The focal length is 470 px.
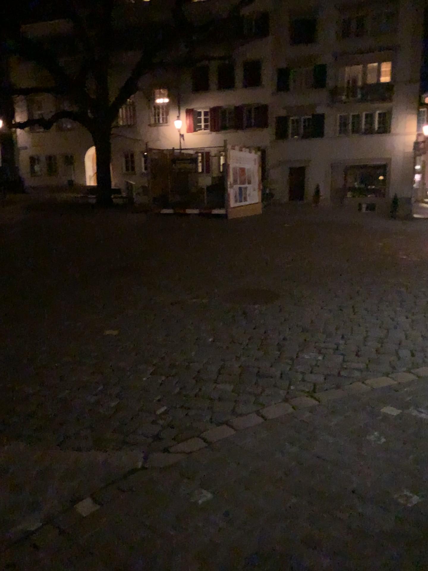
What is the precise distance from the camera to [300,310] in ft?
16.4

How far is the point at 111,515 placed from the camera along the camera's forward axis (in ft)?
6.70

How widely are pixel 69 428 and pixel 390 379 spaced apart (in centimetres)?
215

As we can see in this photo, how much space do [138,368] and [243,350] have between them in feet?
2.93

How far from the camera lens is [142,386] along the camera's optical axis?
3.36 meters

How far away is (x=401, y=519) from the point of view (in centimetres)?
195

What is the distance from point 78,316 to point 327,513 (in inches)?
139

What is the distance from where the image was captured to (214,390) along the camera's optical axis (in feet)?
10.7

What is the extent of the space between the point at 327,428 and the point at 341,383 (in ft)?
2.06

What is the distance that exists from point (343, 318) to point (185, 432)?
2480 millimetres

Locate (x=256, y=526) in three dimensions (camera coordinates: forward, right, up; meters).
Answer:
(1.94, 0.18, -1.02)

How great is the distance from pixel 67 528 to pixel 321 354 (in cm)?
239

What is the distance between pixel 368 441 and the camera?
2521mm

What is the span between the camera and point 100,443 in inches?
103

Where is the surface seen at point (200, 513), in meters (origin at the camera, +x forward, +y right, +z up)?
(2.03, -0.05, -1.01)

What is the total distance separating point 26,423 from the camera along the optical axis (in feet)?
9.33

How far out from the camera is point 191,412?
117 inches

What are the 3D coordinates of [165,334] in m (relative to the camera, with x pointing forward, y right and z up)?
(4.37, -0.45, -0.51)
